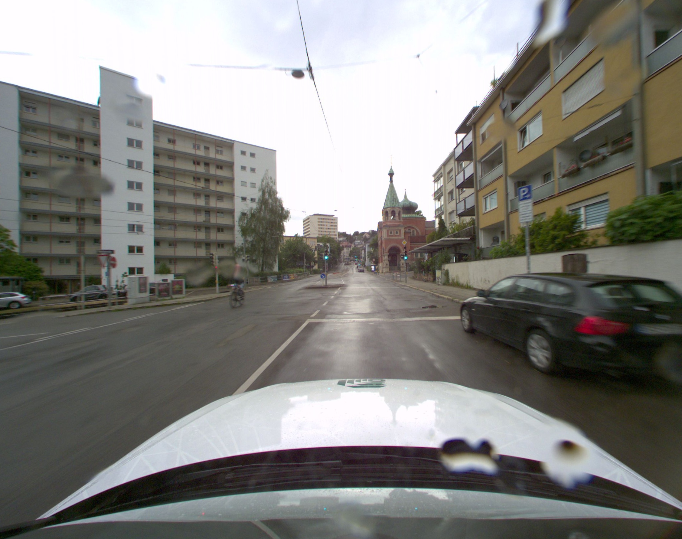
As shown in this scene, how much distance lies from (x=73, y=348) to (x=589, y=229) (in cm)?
1552

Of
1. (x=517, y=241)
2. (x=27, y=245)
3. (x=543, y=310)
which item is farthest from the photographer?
(x=27, y=245)

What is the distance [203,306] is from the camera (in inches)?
522

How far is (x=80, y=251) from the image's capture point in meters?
42.7

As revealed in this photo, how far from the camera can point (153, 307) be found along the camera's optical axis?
15.1 meters

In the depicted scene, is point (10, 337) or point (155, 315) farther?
point (155, 315)

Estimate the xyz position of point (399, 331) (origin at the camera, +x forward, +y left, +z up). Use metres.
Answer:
(6.84, -1.41, -1.44)

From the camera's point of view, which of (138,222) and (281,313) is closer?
(281,313)

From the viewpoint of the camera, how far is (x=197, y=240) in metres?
49.1

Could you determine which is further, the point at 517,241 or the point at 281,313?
the point at 517,241

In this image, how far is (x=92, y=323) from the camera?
33.3ft

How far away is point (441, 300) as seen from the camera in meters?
12.8

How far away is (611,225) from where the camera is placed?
7.69m

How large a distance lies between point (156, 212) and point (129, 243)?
10.3 metres

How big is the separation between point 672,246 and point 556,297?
17.9ft

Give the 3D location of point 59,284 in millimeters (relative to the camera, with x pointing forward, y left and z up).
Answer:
(43105, 38938, -2112)

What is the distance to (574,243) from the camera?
10.9m

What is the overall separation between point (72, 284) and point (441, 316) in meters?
49.9

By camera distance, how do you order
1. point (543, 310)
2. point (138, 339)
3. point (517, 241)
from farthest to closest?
point (517, 241) > point (138, 339) > point (543, 310)

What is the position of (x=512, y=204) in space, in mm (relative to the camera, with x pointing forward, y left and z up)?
(18828, -11418, 4232)

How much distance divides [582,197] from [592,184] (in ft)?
2.40

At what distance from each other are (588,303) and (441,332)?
3.23m

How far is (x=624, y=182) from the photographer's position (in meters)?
10.7
